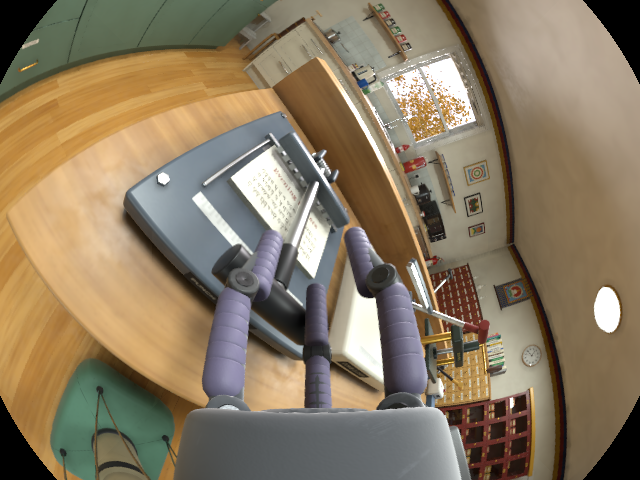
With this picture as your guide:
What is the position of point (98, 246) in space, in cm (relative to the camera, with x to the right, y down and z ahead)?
(-16.4, 0.5, 9.8)

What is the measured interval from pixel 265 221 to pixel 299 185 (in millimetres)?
97

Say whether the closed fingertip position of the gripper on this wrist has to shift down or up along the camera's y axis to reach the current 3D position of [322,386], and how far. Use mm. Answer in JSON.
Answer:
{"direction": "down", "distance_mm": 57}

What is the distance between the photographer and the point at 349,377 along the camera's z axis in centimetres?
32.1

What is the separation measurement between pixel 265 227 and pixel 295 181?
0.308ft

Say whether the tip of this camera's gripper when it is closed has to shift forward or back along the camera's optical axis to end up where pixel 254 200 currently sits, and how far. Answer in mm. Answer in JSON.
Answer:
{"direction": "forward", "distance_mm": 77}

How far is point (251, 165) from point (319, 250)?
0.452 ft

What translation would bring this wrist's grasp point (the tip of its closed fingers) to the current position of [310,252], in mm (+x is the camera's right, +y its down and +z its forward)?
(-8, -1, 135)

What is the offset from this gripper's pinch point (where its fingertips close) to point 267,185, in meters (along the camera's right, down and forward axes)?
(-0.055, -0.078, 0.101)

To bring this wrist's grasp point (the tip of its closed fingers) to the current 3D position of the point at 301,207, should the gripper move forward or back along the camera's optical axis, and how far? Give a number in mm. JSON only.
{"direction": "forward", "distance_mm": 83}

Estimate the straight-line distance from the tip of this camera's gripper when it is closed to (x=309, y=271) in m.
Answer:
0.125

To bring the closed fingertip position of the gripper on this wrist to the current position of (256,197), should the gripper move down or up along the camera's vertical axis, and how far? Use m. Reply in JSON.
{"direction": "up", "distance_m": 0.060}

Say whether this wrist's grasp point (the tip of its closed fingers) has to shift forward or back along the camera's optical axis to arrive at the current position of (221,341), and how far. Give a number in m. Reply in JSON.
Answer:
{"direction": "back", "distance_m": 0.070}

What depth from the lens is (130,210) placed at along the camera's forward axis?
0.115 m

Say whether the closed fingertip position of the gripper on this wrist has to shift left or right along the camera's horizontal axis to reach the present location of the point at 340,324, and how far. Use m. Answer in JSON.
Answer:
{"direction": "right", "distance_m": 0.033}

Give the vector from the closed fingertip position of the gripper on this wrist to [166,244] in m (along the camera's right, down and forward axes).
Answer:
(-0.109, -0.014, 0.000)

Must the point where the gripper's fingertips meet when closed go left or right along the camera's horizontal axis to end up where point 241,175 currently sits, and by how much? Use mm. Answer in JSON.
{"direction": "left", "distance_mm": 75}

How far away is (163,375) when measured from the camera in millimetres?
112

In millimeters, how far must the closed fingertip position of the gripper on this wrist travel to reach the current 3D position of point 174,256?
106

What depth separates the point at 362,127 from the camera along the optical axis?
15.84 inches
